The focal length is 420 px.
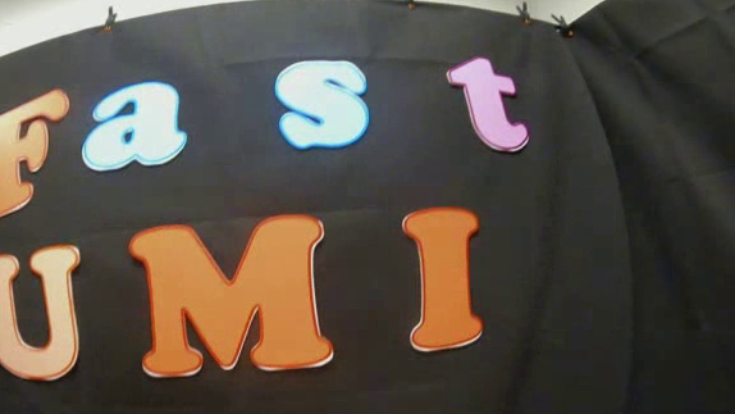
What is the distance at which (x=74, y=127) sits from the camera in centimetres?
73.7

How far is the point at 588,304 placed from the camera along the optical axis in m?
0.871

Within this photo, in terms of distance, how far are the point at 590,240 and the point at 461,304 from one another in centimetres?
40.3

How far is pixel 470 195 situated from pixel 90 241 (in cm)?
77.1

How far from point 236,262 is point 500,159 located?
0.620 m

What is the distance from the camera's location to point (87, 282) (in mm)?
654

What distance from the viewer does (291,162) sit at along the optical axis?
803mm

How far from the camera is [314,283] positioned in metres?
0.745

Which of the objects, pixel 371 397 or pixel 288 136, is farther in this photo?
pixel 288 136

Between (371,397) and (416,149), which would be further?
(416,149)

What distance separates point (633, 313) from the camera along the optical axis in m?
0.891

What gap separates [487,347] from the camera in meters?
0.793

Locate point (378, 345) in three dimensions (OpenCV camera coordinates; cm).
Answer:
(2.5, 29.3, 74.4)

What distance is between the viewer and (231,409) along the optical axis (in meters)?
0.655

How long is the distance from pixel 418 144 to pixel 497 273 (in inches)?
13.59

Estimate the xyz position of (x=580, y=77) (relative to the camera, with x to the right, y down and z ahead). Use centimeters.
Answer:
(63.0, -46.6, 106.9)

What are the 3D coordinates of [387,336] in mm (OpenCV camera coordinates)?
(42, 274, 752)

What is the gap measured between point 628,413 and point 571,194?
0.641 m

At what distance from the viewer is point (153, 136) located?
2.504ft

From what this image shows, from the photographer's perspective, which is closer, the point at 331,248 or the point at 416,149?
the point at 331,248

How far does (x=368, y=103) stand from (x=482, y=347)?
627mm
